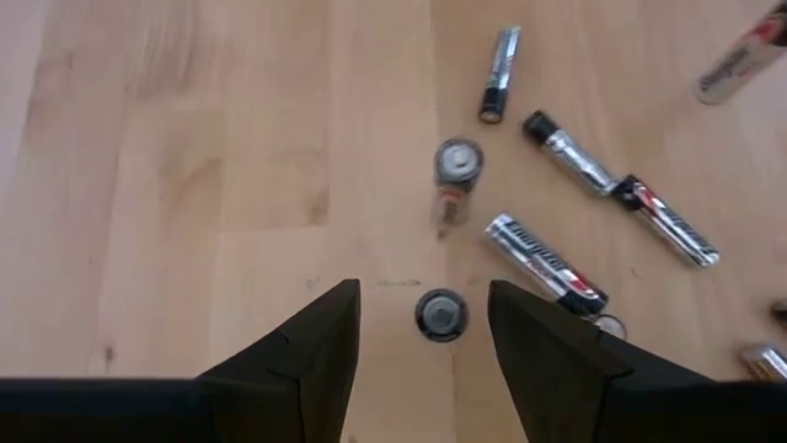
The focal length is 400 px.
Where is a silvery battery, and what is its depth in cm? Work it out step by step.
Position in the image: (760, 44)
Edges: (737, 43), (762, 70)
Size in the image = sqrt((762 - 737)**2 + (70 - 43)**2) = 37 px
Real size ~ 1.3 cm
Depth = focal length * real size / size in the image = 400 * 1.3 / 37 = 14.1 cm
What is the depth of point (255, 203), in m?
0.156
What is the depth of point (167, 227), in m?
0.155
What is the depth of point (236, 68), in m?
0.173
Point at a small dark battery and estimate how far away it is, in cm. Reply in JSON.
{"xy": [496, 92], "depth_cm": 15.7}
